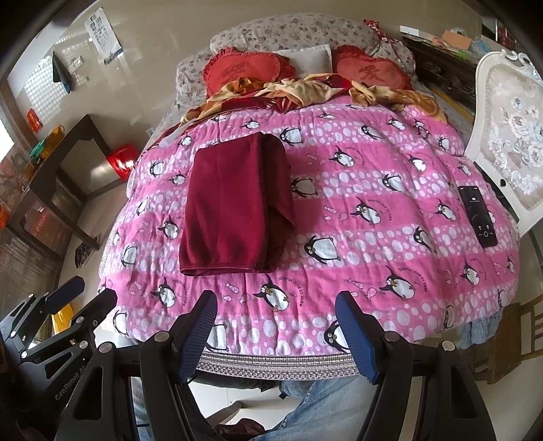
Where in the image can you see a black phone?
(479, 214)

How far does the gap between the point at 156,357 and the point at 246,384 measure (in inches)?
24.03

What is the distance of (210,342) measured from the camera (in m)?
0.274

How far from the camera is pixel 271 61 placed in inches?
24.17

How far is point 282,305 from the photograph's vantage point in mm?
292

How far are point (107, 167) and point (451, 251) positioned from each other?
2263 mm

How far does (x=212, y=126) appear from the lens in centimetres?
48.7

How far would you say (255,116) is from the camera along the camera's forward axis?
1.573ft

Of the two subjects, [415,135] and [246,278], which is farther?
[415,135]

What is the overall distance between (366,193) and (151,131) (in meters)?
1.635

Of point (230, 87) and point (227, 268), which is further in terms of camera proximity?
point (230, 87)

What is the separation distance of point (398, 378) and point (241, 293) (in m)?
0.278

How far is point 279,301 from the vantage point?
297 millimetres

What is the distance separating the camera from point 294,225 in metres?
0.327

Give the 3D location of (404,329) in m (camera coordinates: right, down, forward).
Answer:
(0.172, 0.116, 0.217)

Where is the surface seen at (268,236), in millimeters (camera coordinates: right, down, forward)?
(-7, -6, 307)

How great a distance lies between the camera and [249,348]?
26.6 cm

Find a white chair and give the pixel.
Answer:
(512, 122)
